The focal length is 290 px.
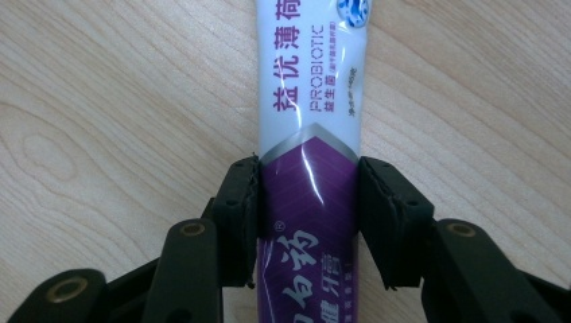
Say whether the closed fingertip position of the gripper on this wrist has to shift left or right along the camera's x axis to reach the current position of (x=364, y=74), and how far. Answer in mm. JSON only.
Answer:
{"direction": "right", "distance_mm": 21}

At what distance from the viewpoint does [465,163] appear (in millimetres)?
110

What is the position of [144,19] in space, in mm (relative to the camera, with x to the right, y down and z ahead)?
(-54, -55, 112)

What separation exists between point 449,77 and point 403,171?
0.039 m

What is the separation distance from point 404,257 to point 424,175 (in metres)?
0.051

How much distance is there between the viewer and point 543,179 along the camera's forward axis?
11.0 centimetres

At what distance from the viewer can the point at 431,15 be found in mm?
109

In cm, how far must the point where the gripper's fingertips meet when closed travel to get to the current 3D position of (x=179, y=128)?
5.4

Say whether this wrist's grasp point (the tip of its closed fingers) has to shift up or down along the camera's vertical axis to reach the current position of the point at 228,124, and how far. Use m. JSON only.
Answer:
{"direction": "up", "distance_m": 0.023}

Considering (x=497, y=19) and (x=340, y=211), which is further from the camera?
(x=497, y=19)

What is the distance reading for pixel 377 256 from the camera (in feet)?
0.256

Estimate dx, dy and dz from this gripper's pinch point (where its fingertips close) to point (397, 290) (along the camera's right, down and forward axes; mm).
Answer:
(35, 41, 1)

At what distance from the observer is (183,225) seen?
0.069m

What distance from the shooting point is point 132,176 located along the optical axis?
113 millimetres

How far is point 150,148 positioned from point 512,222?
0.142 metres

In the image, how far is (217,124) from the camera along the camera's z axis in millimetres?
112

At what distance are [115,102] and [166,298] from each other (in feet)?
0.297

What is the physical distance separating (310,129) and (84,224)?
3.78 inches

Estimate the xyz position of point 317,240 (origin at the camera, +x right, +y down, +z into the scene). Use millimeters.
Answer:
(9, 22, 84)

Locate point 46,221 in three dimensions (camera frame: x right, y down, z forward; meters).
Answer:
(-0.094, 0.023, 0.114)

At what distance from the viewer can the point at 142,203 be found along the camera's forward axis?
0.113 metres

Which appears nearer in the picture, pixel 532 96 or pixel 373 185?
pixel 373 185

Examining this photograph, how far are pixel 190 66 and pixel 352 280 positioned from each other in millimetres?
94

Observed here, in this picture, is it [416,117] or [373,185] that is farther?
[416,117]

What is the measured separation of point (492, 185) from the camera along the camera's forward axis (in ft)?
0.362
